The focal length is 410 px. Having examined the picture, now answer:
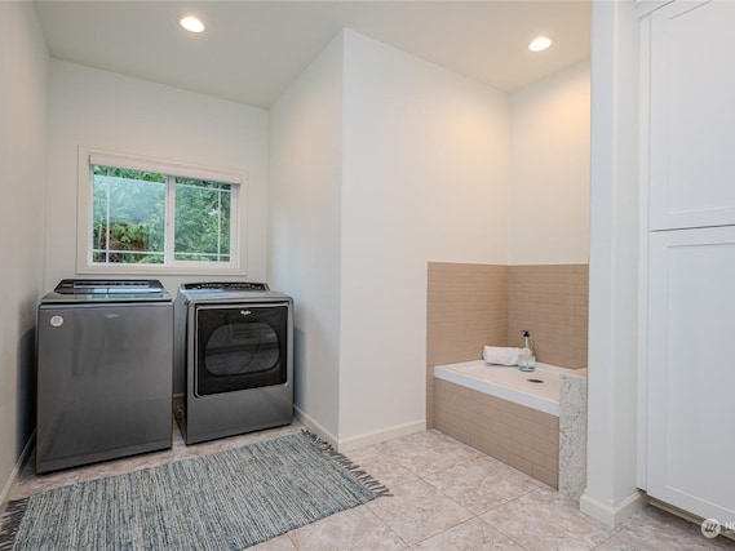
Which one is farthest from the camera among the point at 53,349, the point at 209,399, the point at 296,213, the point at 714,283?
the point at 296,213

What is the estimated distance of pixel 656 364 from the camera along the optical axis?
69.1 inches

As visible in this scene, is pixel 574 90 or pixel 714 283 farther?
pixel 574 90

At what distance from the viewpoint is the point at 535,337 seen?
306cm

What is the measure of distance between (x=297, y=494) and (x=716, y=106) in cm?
252

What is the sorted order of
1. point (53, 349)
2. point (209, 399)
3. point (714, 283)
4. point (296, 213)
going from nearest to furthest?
point (714, 283) → point (53, 349) → point (209, 399) → point (296, 213)

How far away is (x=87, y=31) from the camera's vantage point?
2.65 metres

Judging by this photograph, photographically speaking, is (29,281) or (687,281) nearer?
(687,281)

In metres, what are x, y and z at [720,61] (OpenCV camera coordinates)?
(1.41, -0.85, 1.58)

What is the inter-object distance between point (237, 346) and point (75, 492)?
109 cm

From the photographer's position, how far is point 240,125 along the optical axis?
3721 mm

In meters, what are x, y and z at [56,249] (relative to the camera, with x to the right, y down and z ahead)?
(-2.25, -0.19, 3.06)

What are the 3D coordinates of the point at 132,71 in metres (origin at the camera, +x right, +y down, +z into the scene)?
(-1.78, -1.55, 3.19)

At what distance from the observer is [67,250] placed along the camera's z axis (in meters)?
3.10

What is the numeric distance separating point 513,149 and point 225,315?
256 cm

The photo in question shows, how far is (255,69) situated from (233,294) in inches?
66.2

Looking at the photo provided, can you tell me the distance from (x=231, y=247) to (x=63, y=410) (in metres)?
1.86

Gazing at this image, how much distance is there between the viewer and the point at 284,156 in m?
3.45

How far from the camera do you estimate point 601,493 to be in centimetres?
177

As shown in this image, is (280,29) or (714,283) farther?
(280,29)

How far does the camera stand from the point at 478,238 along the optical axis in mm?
3141

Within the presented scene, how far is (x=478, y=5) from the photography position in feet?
7.48

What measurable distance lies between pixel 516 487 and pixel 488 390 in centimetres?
56
